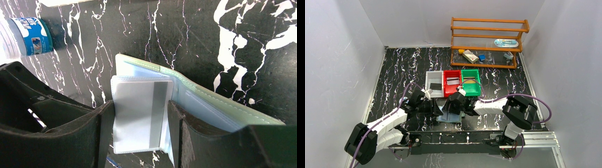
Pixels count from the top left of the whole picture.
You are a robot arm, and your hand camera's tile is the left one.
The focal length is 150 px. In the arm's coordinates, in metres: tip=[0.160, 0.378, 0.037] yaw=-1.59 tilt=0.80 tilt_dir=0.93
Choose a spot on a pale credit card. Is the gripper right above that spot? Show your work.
Pale credit card: pixel (136, 112)
Spot straight below the gripper: (140, 103)
Offset right in the picture: about 0.002 m
Offset up in the picture: about -0.005 m
Picture right, in the arm's axes = (cos(yaw), sin(yaw)) = (cos(-1.59), sin(-1.59)) = (-0.019, -1.000)
Picture up, in the arm's axes = (-sin(yaw), cos(yaw)) = (1.000, -0.019)
Move = offset right * picture right + offset up * picture up = 0.002 * (-0.019, -1.000) + (-0.005) * (1.000, -0.019) = (-0.005, -0.002) m
Goal = tip + move = (0.160, 0.378) + (-0.005, -0.002) = (0.155, 0.376) m
Distance to move = sqrt((-0.005)^2 + (-0.002)^2) = 0.005 m
Lined up (within 0.02 m)? 0.005 < 0.02, so yes
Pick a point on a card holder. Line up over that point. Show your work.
Card holder: pixel (224, 105)
Spot straight below the gripper: (140, 103)
Offset right in the picture: about 0.073 m
Offset up in the picture: about 0.024 m
Picture right, in the arm's axes = (cos(yaw), sin(yaw)) = (cos(-1.59), sin(-1.59)) = (-0.019, -1.000)
Picture up, in the arm's axes = (-sin(yaw), cos(yaw)) = (1.000, -0.019)
Move = offset right * picture right + offset up * picture up = 0.073 * (-0.019, -1.000) + 0.024 * (1.000, -0.019) = (0.023, -0.073) m
Goal = tip + move = (0.160, 0.378) + (0.023, -0.073) = (0.183, 0.305) m
Distance to move = sqrt(0.023^2 + (-0.073)^2) = 0.077 m
Already lined up (within 0.02 m)? 0.077 >= 0.02, so no
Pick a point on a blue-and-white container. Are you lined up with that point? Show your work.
Blue-and-white container: pixel (29, 35)
Spot straight below the gripper: (140, 103)
Offset right in the picture: about -0.230 m
Offset up in the picture: about 0.050 m
Picture right, in the arm's axes = (cos(yaw), sin(yaw)) = (cos(-1.59), sin(-1.59)) = (-0.019, -1.000)
Picture up, in the arm's axes = (-sin(yaw), cos(yaw)) = (1.000, -0.019)
Move = offset right * picture right + offset up * picture up = -0.230 * (-0.019, -1.000) + 0.050 * (1.000, -0.019) = (0.054, 0.229) m
Goal = tip + move = (0.160, 0.378) + (0.054, 0.229) = (0.214, 0.607) m
Distance to move = sqrt(0.054^2 + 0.229^2) = 0.235 m
Lined up (within 0.02 m)? 0.235 >= 0.02, so no
